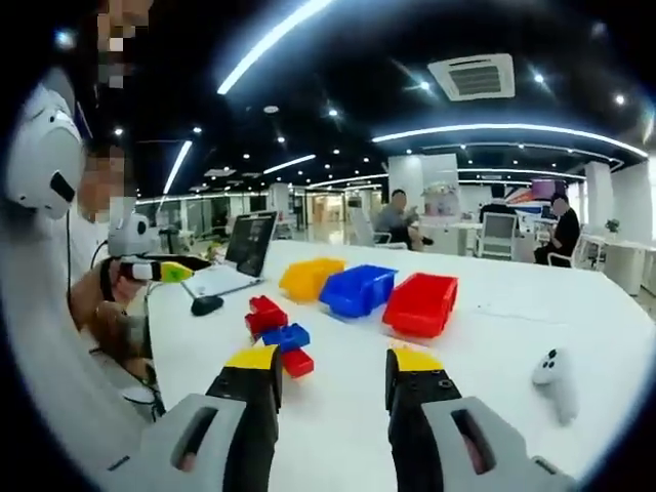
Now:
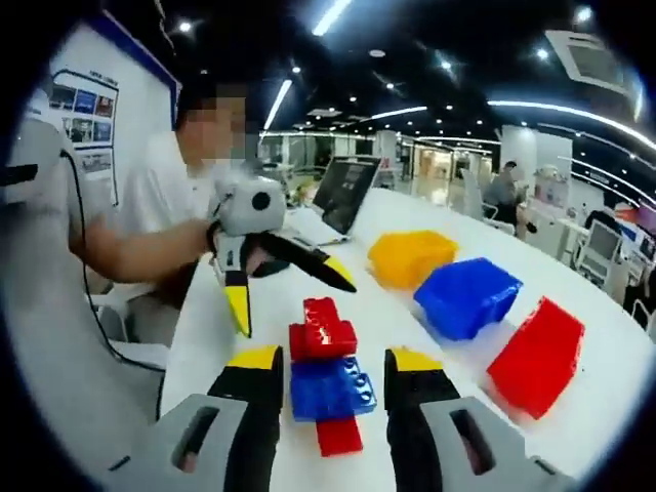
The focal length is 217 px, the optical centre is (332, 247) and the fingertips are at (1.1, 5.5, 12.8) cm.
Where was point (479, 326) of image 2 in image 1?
[370, 303]
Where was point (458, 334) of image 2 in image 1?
[357, 312]
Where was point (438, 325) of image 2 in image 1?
[341, 311]
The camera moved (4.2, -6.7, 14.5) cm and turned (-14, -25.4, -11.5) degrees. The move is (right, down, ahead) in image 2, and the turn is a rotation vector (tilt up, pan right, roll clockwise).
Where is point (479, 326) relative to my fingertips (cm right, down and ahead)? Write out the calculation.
Same point in image 1: (370, 303)
Lens distortion: too large to triangulate
Estimated depth ≈ 24.9 cm
Right of the camera ≈ 21.4 cm
Down from the camera ≈ 11.6 cm
Offset = (right, down, depth) − fingertips = (21.4, 11.6, 24.9) − (1.1, 5.5, 12.8) = (20.3, 6.1, 12.1) cm
Is that point where the fingertips would close? no
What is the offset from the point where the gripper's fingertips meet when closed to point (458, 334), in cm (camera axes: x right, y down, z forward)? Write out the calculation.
Same point in image 1: (357, 312)
Lens distortion: too large to triangulate
Estimated depth ≈ 24.8 cm
Right of the camera ≈ 17.6 cm
Down from the camera ≈ 12.2 cm
Offset = (right, down, depth) − fingertips = (17.6, 12.2, 24.8) − (1.1, 5.5, 12.8) = (16.5, 6.7, 12.0) cm
Is that point where the fingertips would close? no
